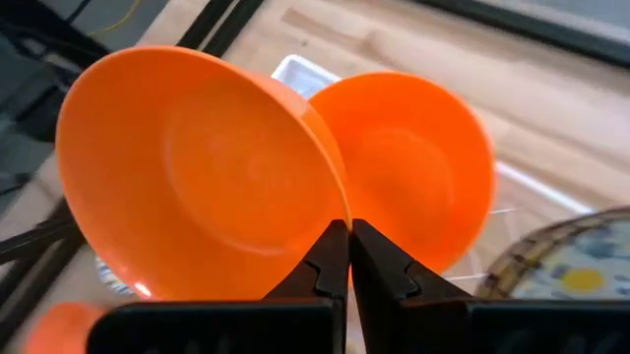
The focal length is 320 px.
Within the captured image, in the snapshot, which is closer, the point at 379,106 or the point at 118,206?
the point at 118,206

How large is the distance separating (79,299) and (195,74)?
461 mm

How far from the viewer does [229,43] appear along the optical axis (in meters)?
0.481

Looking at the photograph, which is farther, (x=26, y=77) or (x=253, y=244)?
(x=26, y=77)

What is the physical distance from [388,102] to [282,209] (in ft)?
0.283

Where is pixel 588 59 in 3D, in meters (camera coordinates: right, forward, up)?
(0.281, 0.334, 0.124)

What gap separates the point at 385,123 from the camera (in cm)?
18.8

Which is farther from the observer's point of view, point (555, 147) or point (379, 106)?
point (555, 147)

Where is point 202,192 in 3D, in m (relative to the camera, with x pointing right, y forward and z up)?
(-0.061, 0.162, -0.008)

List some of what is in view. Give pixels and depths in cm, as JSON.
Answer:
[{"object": "orange bowl", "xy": [198, 167], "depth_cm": 15.8}]

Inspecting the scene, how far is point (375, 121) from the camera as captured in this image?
0.620 feet

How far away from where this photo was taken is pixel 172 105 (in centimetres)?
14.1

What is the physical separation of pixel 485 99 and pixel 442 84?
51mm

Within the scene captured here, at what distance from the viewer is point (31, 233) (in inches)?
16.20

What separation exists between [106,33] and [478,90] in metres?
2.177

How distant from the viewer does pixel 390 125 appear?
18.7 centimetres

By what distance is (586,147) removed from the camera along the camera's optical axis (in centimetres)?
31.3

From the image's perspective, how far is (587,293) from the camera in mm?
130
